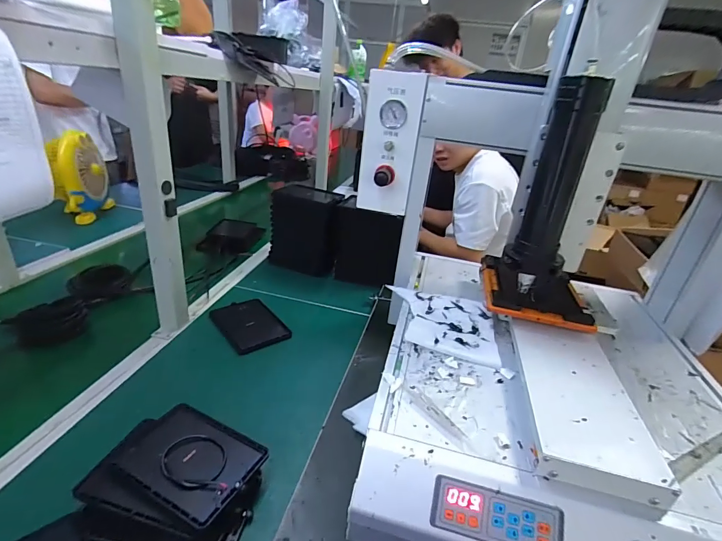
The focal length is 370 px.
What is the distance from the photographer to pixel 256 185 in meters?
2.13

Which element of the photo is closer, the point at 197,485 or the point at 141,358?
the point at 197,485

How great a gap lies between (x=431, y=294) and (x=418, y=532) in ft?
1.23

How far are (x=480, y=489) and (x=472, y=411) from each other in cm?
9.2

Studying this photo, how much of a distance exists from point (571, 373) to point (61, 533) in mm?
632

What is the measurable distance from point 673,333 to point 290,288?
0.85 metres

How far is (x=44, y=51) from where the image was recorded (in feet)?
1.53

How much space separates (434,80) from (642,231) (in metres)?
1.50

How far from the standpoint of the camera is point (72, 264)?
1.05 meters

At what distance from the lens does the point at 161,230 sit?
685mm

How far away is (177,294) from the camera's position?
0.75 meters

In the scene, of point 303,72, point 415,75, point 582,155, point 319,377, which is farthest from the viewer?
point 303,72

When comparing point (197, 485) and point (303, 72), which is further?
point (303, 72)

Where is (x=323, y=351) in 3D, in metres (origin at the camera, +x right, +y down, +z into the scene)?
(-0.082, 0.179, 0.827)

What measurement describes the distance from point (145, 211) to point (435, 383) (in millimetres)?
579

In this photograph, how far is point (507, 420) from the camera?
429mm

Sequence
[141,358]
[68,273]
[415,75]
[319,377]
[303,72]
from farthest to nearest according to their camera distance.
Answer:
[303,72] > [68,273] > [319,377] > [141,358] > [415,75]

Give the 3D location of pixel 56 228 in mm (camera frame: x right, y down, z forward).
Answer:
(-1002, -140, 1227)

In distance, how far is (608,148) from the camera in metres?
0.50

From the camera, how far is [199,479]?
0.45 m

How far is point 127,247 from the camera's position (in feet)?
3.82

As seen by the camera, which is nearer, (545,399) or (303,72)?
(545,399)

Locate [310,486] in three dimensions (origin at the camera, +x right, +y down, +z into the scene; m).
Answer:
(-0.066, 0.283, 0.488)
